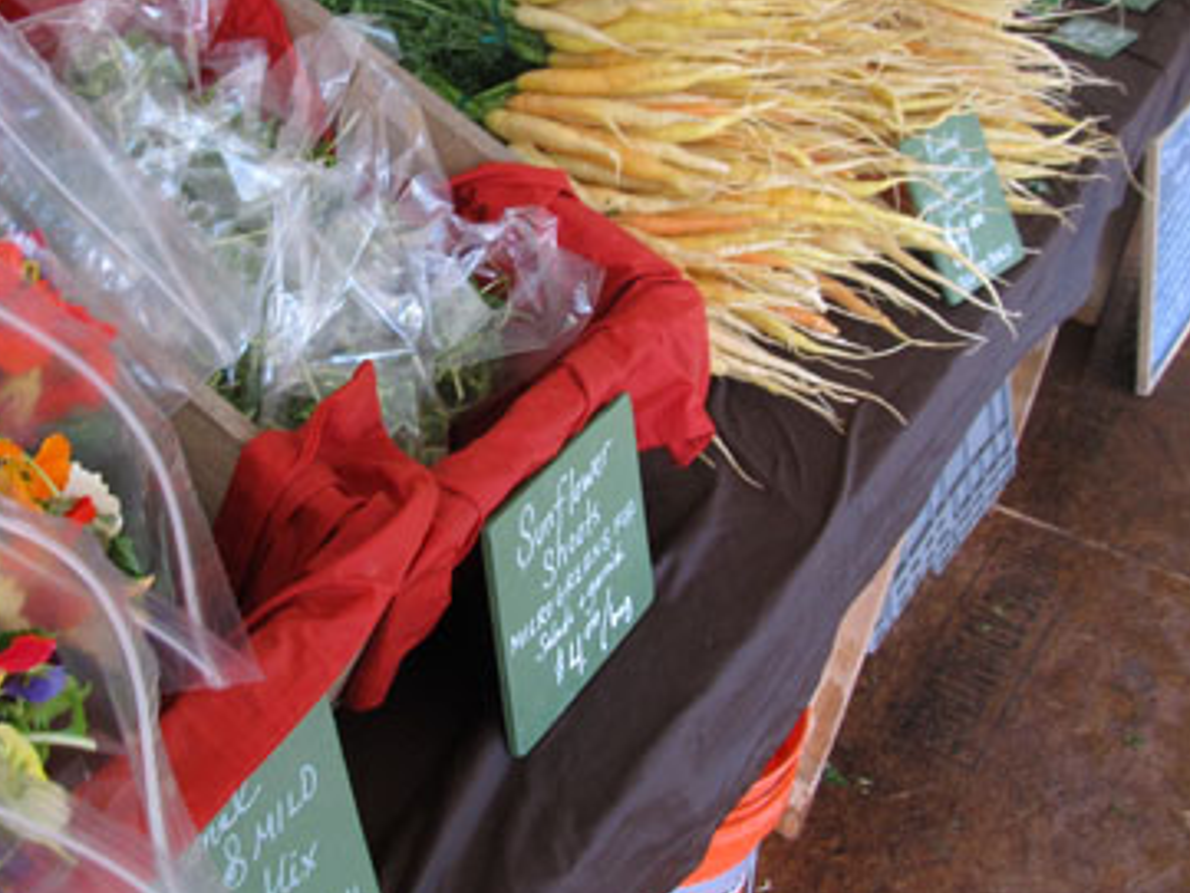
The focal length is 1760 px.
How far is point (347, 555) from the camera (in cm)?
64.4
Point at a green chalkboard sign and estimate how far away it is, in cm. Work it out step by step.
Pixel: (568, 571)
Edge pixels: (515, 756), (621, 397)
Apparent size = √((621 − 515)² + (756 − 397)²) = 374 px
Physical size ≈ 16.0 cm
Depth = focal length × physical size ÷ apparent size = 1760 × 16.0 ÷ 374 = 75.3 cm
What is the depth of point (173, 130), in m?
0.854
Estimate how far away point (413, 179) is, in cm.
88.9
